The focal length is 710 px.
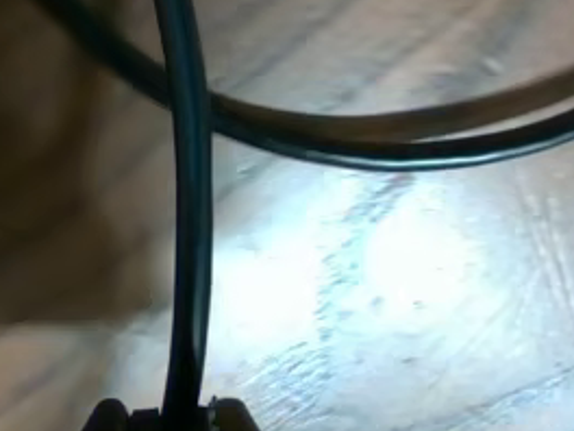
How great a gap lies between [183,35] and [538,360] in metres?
0.089

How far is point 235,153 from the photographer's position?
4.21 inches

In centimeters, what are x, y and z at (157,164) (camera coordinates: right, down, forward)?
(-2.0, -0.8, 10.4)

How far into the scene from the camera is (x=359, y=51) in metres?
0.106

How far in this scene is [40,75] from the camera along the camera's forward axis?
3.73 inches

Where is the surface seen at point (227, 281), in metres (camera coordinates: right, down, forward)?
(-0.010, 0.011, 0.114)

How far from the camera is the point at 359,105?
10.9 centimetres

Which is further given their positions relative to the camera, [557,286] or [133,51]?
[557,286]

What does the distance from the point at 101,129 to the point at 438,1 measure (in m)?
0.053

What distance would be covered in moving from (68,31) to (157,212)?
1.19 inches

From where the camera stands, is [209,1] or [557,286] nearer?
[209,1]

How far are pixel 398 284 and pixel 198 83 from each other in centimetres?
5.1

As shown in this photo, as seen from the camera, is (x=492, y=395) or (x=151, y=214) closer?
(x=151, y=214)

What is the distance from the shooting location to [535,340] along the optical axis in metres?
0.135

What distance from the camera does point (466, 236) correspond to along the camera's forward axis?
0.123m

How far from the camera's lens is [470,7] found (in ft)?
0.355

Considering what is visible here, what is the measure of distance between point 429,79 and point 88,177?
0.054 m

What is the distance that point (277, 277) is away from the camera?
117 mm

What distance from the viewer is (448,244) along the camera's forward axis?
0.403 feet

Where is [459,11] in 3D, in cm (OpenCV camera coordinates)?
(2.5, -3.0, 10.8)
